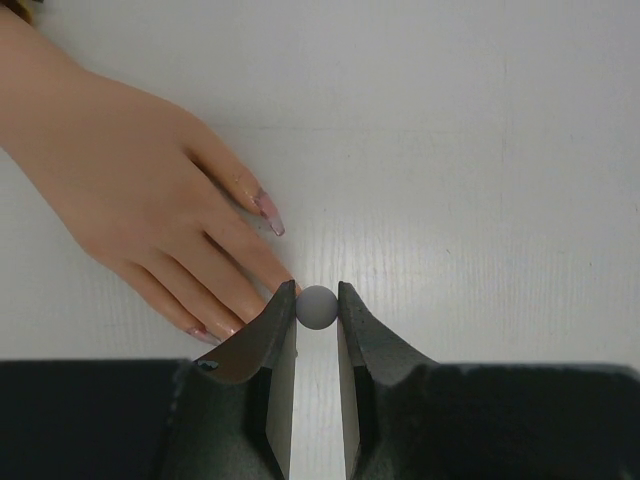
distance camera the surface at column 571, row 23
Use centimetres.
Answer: About 25.4 cm.
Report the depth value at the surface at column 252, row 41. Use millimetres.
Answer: Approximately 220 mm.
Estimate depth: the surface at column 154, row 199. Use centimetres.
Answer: Approximately 18.5 cm.
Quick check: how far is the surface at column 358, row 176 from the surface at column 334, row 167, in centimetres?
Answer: ~1.5 cm
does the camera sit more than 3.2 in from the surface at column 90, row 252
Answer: yes
